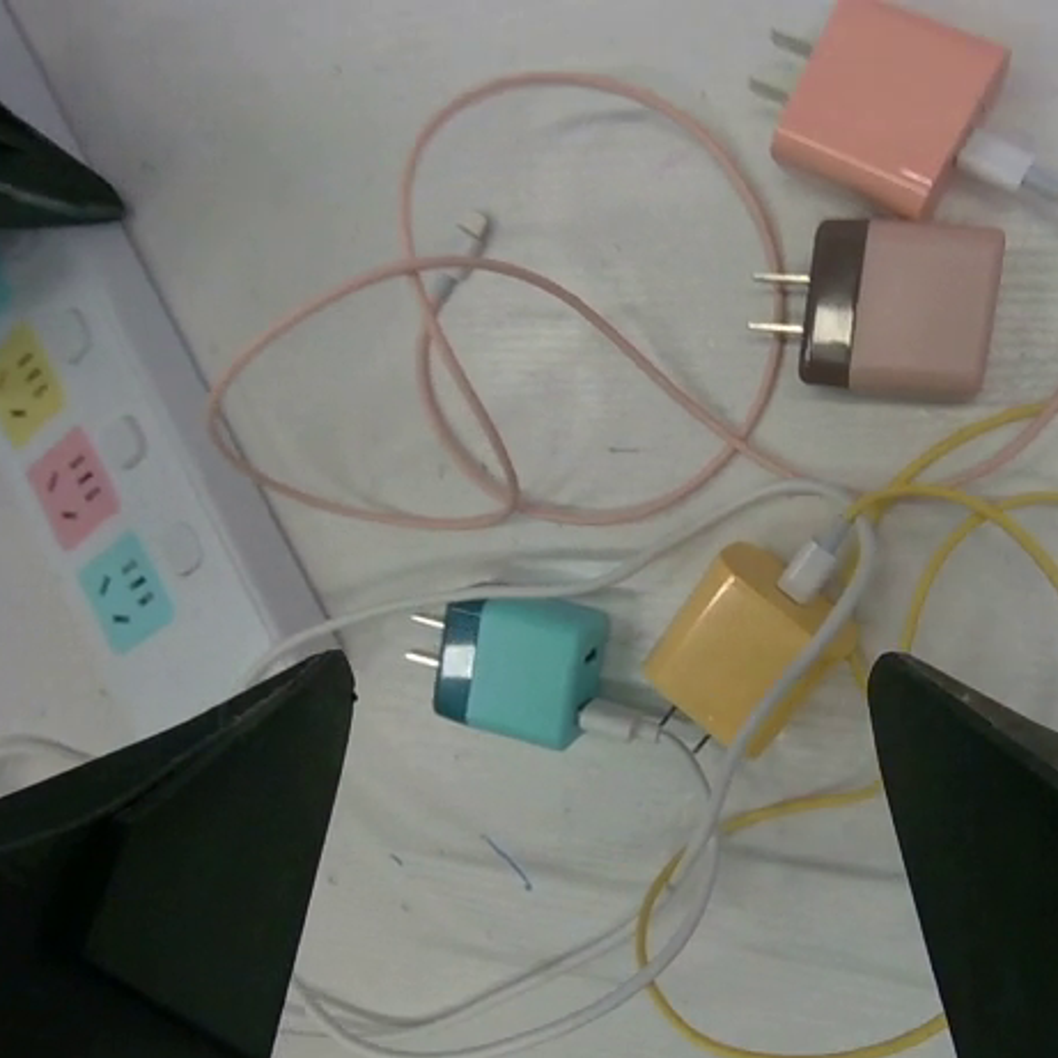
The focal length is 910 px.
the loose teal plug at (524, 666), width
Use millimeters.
It's about 49 mm across.

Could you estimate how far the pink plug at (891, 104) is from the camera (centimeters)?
Depth: 20.9 cm.

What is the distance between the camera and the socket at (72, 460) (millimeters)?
I'd say 311 mm.

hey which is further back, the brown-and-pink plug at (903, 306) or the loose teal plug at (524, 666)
I think the loose teal plug.

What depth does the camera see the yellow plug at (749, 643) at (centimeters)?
It's about 23.5 cm away.

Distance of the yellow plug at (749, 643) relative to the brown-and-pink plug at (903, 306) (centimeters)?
It comes to 9.1 cm.

